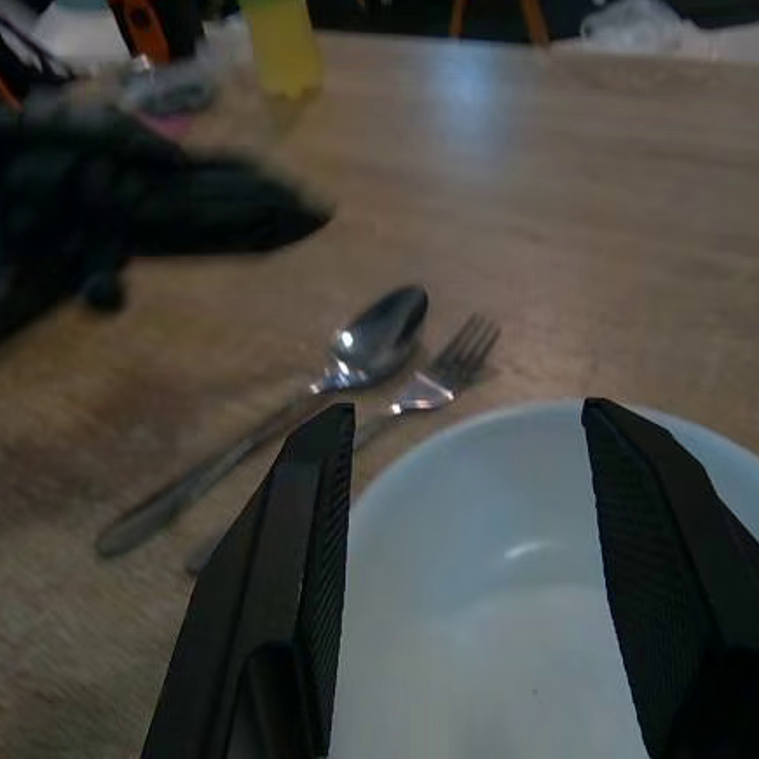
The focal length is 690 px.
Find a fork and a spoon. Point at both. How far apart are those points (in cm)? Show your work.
Fork: at (452, 370), depth ≈ 30.9 cm
Spoon: at (370, 349), depth ≈ 31.6 cm
Gap in the image plane ≈ 3.8 cm
Depth gap = 31.6 - 30.9 = 0.7 cm
Straight-line distance = √(gap in the image plane² + depth gap²) = √(3.8² + 0.7²) = 3.9 cm
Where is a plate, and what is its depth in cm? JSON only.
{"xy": [480, 644], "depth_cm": 20.8}
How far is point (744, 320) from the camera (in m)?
0.303
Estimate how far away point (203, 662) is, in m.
0.064
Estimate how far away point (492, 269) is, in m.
0.363
